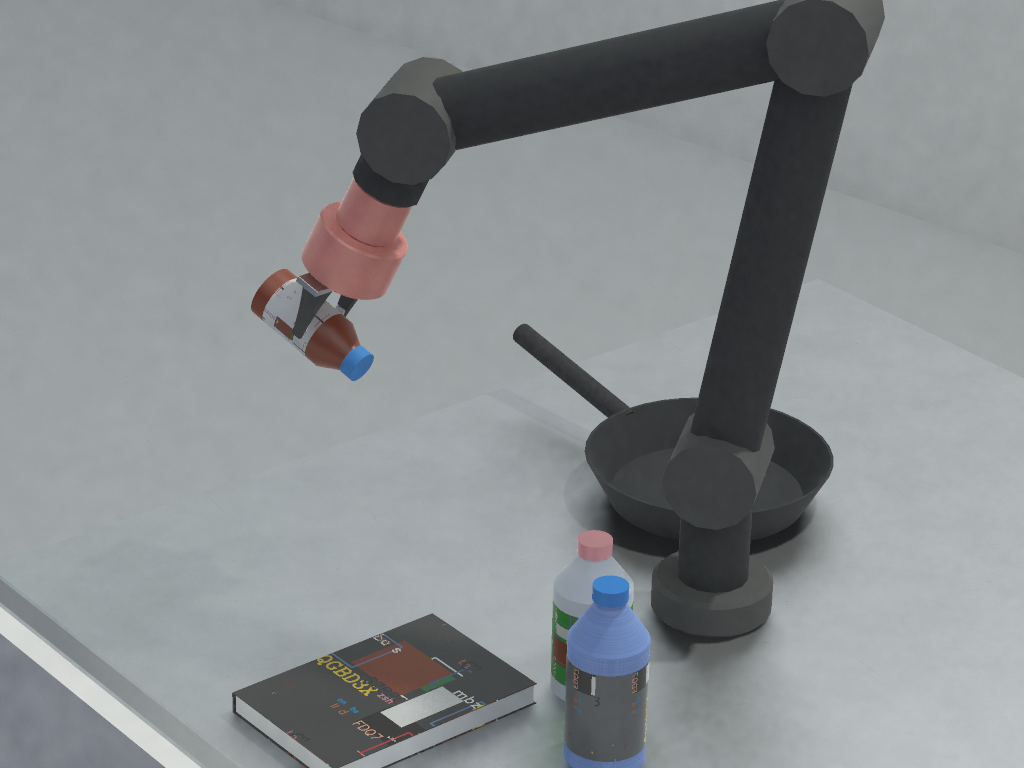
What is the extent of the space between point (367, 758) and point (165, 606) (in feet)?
1.075

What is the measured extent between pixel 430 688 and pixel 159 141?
344.4 centimetres

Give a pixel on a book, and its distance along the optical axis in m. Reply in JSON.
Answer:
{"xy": [384, 697], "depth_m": 2.602}

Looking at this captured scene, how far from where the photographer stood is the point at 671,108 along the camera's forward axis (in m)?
5.978

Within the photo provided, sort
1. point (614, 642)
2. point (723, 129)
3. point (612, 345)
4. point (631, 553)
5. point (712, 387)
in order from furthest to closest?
point (723, 129) → point (612, 345) → point (631, 553) → point (712, 387) → point (614, 642)

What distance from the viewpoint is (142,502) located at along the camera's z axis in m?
4.643

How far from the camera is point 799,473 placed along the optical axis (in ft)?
9.833

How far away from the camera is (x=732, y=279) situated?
2615 millimetres

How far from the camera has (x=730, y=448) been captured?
266.4 cm

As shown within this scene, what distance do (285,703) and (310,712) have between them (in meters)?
0.026

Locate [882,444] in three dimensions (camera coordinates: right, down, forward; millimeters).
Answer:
(372, 61, 3076)

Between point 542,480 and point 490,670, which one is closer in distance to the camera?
point 490,670

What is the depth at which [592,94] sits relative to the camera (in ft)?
8.398

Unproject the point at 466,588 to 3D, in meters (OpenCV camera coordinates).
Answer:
(-0.042, 0.187, 2.807)

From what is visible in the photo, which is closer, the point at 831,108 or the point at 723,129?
the point at 831,108

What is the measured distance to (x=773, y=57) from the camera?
249.0cm

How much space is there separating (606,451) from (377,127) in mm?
524

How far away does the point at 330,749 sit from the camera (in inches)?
99.57
